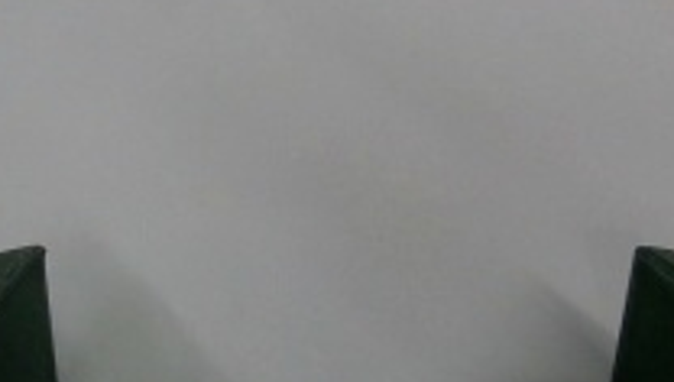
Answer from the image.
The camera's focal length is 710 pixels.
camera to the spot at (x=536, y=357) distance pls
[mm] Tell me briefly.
Along the camera's viewing axis, the spot at (x=536, y=357) is 106 millimetres out.
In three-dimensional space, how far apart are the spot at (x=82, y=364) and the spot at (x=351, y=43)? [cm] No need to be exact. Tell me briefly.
distance from the spot at (x=82, y=364) to the spot at (x=351, y=43) is roughly 8 centimetres
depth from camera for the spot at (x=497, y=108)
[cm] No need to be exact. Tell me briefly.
The camera sees the spot at (x=497, y=108) at a depth of 13 centimetres.
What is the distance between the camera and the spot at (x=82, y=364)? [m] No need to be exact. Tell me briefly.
The camera is separated from the spot at (x=82, y=364) by 0.10 metres.
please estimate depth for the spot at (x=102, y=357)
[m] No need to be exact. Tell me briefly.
In camera coordinates, the spot at (x=102, y=357) has a depth of 0.10 metres.
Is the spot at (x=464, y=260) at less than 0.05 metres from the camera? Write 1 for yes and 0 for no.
0
